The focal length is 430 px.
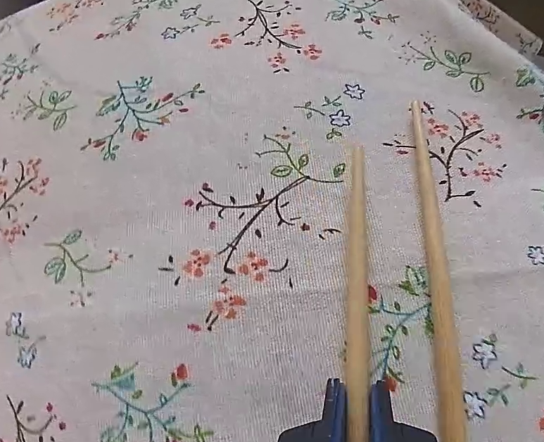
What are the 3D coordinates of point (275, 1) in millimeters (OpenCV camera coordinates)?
(-3, -120, 218)

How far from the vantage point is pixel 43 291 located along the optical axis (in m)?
0.149

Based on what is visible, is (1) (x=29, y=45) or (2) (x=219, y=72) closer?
(2) (x=219, y=72)

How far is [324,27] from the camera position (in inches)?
8.20

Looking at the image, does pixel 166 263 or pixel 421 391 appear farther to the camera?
pixel 166 263

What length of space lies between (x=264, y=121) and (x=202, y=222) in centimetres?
5.1

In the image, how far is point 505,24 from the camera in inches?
11.71

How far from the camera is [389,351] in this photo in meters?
0.128

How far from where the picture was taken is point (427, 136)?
6.90 inches

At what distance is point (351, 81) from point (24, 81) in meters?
0.179

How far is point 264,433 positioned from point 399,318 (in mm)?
57

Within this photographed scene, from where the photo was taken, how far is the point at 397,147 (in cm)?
17.2

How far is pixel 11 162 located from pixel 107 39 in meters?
0.082

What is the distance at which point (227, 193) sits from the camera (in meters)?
0.164

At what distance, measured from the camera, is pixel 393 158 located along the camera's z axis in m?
0.169

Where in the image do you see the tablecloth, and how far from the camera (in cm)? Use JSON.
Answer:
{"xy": [79, 251], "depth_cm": 15.6}

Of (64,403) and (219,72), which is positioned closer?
(64,403)

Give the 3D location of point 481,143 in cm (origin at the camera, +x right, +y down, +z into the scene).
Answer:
(9.0, -3.7, 17.4)
